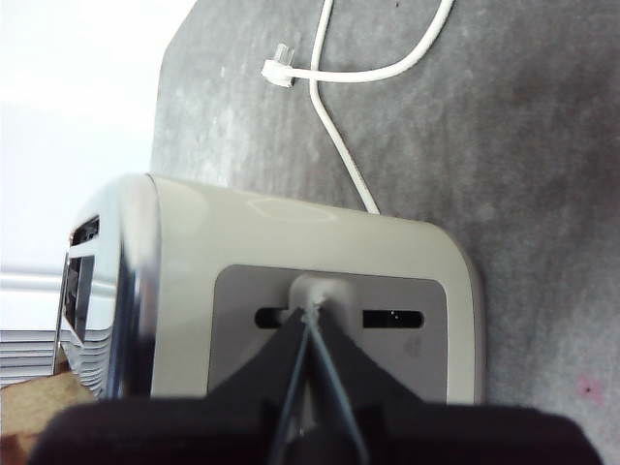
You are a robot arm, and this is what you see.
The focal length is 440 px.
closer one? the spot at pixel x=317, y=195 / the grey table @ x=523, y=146 the grey table @ x=523, y=146
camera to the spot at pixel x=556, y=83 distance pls 21.9 centimeters
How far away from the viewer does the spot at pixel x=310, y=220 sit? 18.4 centimeters
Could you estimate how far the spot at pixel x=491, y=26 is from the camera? 25.6 centimeters
